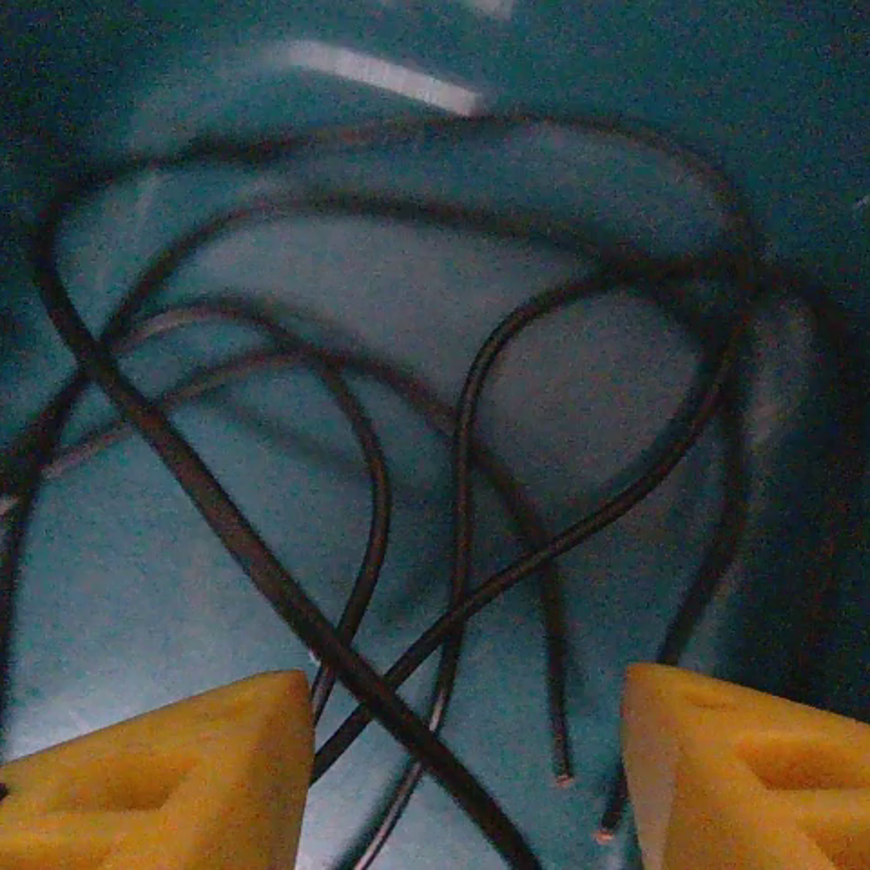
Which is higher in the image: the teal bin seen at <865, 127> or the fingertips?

the teal bin seen at <865, 127>

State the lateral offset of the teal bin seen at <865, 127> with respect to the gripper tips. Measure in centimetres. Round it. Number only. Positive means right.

6

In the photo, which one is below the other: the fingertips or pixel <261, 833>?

pixel <261, 833>

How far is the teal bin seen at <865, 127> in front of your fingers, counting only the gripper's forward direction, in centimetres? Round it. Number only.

4

